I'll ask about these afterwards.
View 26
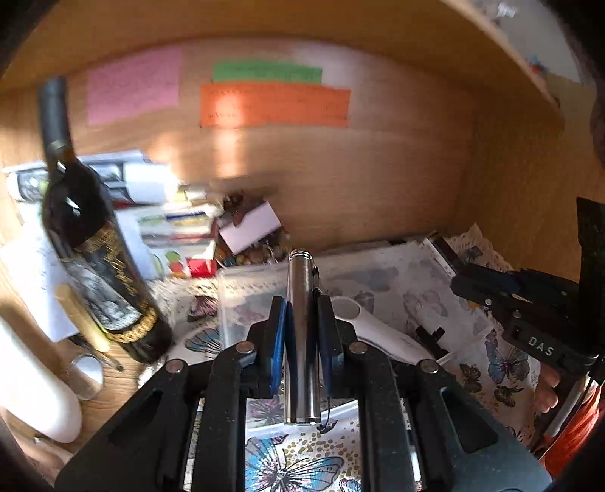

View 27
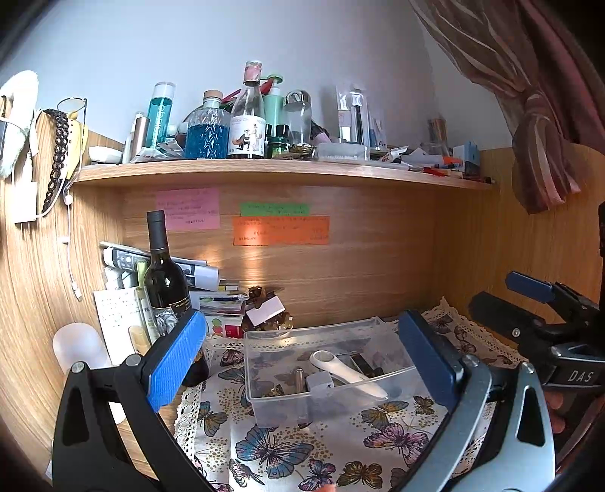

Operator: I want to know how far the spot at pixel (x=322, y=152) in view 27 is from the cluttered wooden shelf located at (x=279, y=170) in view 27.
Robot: about 5.4cm
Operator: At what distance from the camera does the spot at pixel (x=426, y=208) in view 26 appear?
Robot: about 44.2cm
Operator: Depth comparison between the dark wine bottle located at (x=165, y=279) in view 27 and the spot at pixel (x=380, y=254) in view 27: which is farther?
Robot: the spot at pixel (x=380, y=254) in view 27
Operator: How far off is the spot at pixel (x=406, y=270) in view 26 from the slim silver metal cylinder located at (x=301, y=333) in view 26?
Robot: about 30.6cm
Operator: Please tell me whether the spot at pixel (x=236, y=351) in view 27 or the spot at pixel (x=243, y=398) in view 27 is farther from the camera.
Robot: the spot at pixel (x=236, y=351) in view 27
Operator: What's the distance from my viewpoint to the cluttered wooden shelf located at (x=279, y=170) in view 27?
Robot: about 25.9cm
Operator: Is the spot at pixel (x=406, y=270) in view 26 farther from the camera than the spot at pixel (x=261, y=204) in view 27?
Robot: no
